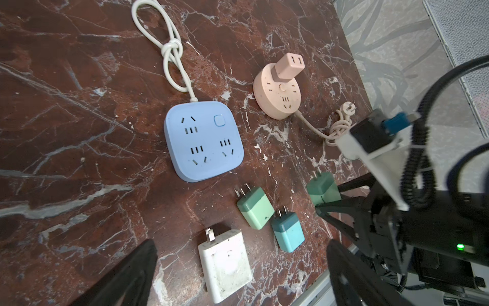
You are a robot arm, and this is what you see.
Please say whether the blue power strip appears left or right of the green plug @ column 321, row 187 in the photo. Answer: Left.
With a reach of 20 centimeters from the fingertips, would the gripper be unable to touch the white charger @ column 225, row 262 without moving the arm? (Y/N) Answer: N.
Given the green plug, is the white charger down or up from it in the picture? Answer: Down.
With respect to the white charger, does the blue power strip appear down or up in the frame? Answer: Up.
